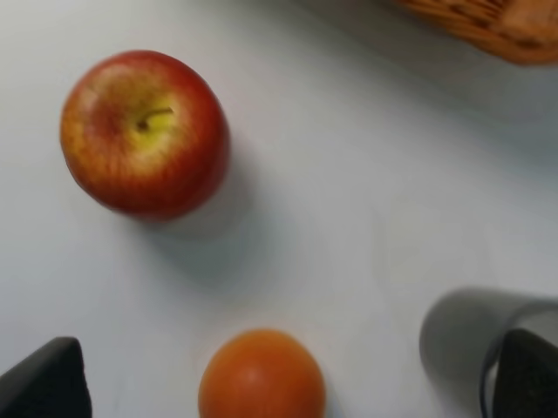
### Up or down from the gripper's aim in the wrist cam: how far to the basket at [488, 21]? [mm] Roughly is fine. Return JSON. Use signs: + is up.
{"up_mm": 57}

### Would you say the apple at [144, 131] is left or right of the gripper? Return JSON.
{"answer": "left"}

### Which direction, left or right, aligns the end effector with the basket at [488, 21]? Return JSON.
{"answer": "right"}

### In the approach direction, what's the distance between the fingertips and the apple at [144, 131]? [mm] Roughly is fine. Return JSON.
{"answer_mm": 136}

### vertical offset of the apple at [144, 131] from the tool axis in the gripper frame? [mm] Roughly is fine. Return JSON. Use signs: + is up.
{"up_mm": 15}

